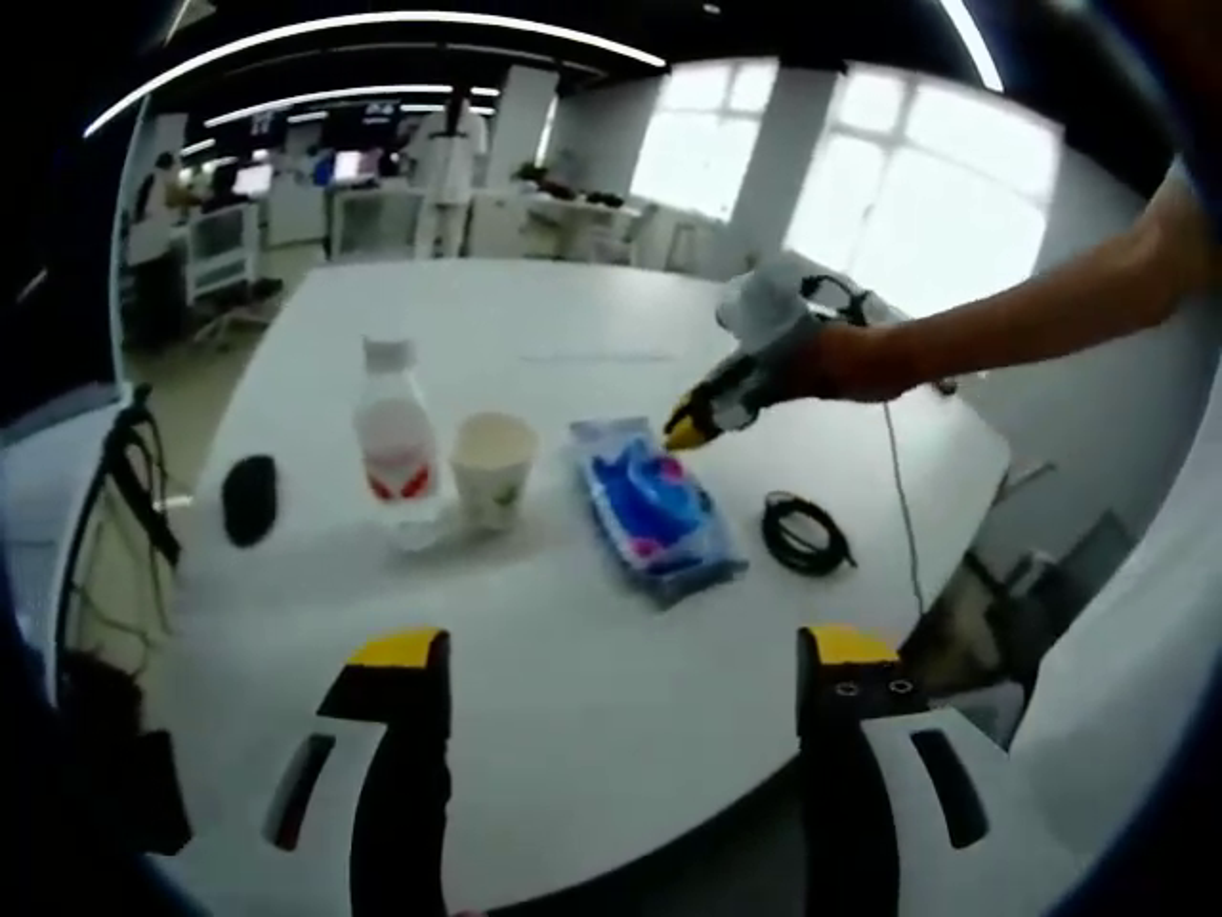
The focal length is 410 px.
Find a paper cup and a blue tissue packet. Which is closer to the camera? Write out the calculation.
Paper cup: pixel (493, 447), depth ≈ 30.5 cm
Blue tissue packet: pixel (663, 530), depth ≈ 34.4 cm
Comparison: 30.5 < 34.4
Closer to the camera: paper cup
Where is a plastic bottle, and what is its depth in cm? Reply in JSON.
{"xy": [396, 438], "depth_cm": 22.1}
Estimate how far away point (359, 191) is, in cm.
112.5
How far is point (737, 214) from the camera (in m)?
2.923
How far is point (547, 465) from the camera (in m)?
0.414
